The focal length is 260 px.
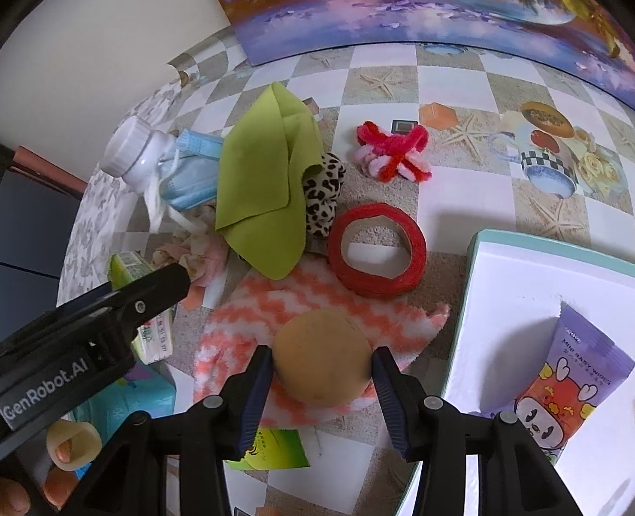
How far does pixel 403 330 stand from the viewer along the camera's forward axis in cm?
12.2

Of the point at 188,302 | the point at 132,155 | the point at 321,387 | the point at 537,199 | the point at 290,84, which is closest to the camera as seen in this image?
the point at 321,387

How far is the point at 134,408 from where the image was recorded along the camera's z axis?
13.6 centimetres

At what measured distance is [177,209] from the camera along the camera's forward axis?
0.515 ft

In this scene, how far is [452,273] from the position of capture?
5.39 inches

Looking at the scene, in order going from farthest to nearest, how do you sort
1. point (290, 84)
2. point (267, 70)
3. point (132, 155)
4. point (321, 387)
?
point (267, 70), point (290, 84), point (132, 155), point (321, 387)

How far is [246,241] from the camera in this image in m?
0.159

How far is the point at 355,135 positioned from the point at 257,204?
9.4 centimetres

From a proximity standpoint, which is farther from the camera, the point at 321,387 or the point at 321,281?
the point at 321,281

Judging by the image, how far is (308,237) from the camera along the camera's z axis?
17.2 cm

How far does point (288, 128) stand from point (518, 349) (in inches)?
6.99

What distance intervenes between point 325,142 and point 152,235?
20.5cm

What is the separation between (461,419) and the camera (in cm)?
5.9

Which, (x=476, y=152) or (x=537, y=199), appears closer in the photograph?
(x=537, y=199)

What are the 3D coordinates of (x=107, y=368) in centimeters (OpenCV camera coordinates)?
(-6.0, 2.9, 5.2)

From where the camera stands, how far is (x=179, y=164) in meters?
0.154

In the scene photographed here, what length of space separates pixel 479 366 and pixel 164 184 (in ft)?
0.713

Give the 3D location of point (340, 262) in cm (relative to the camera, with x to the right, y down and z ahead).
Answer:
(1.3, 0.2, 14.8)

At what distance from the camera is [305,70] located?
23.3 centimetres

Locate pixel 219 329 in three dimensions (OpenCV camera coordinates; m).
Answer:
(-0.060, 0.042, 0.148)

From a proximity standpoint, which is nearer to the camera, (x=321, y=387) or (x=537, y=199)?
(x=321, y=387)

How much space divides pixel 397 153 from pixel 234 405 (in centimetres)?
15.4

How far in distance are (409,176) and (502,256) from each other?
0.073m
